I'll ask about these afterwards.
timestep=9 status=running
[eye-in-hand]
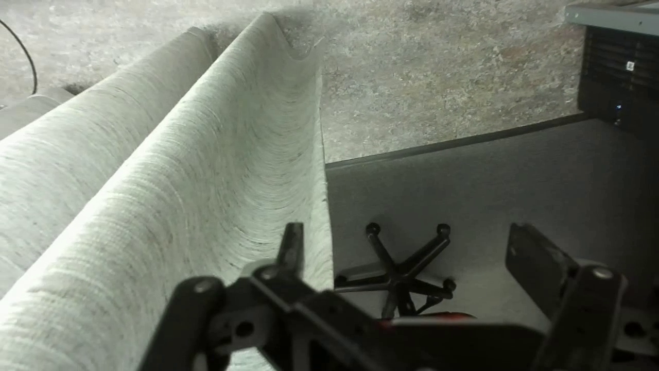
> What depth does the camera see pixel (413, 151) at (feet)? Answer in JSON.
{"result_ft": 5.1}
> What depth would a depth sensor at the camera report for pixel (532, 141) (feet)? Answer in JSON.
{"result_ft": 5.0}
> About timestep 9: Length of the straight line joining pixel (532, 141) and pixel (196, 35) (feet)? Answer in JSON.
{"result_ft": 4.3}
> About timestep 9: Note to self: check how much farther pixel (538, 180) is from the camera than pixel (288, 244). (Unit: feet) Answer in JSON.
{"result_ft": 4.8}
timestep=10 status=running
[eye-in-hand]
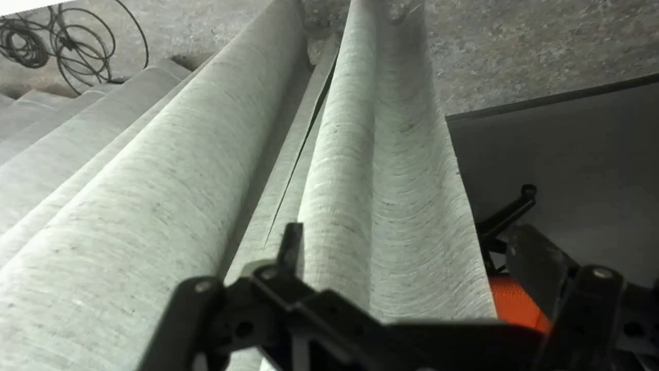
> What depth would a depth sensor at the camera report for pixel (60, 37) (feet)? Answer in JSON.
{"result_ft": 5.2}
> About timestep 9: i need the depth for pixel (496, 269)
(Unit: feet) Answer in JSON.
{"result_ft": 6.0}
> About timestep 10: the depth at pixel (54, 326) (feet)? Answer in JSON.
{"result_ft": 1.0}
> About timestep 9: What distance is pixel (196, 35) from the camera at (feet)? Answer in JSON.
{"result_ft": 3.8}
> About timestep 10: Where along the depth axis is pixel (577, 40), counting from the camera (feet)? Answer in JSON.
{"result_ft": 4.4}
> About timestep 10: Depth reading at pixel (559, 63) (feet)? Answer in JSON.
{"result_ft": 4.6}
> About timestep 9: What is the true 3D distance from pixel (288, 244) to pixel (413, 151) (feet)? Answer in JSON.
{"result_ft": 4.8}
